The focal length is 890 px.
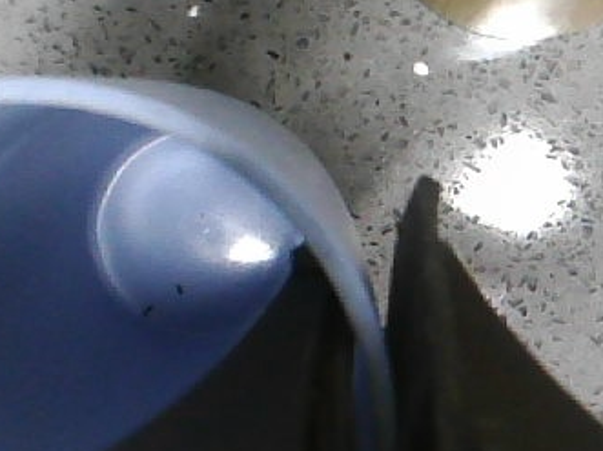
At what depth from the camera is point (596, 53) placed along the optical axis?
0.684ft

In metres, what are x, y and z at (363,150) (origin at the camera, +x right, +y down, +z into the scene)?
(0.015, -0.018, 0.215)

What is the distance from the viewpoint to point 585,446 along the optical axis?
7.4 centimetres

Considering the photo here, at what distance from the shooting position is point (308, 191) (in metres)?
0.110

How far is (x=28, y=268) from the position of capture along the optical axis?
17.1 cm

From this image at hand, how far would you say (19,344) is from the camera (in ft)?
0.538

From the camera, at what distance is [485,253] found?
0.216 meters

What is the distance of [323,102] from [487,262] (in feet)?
0.182

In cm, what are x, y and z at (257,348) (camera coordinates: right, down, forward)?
(-0.4, 1.2, 9.2)

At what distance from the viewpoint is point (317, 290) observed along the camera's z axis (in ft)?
0.344

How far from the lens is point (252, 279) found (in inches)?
8.09

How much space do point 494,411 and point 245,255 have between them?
0.428 ft

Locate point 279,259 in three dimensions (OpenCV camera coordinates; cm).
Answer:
(-0.5, 0.7, 20.5)

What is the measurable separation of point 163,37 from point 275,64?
28 millimetres

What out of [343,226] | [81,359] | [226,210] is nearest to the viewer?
[343,226]

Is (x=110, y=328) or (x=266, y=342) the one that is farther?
(x=110, y=328)

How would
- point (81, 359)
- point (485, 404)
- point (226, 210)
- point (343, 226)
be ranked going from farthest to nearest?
point (226, 210) → point (81, 359) → point (343, 226) → point (485, 404)

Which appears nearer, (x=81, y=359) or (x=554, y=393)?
(x=554, y=393)

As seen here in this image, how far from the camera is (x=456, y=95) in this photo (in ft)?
0.696

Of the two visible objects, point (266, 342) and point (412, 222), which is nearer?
point (266, 342)

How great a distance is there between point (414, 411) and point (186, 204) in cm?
12.0

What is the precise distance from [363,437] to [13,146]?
81 mm
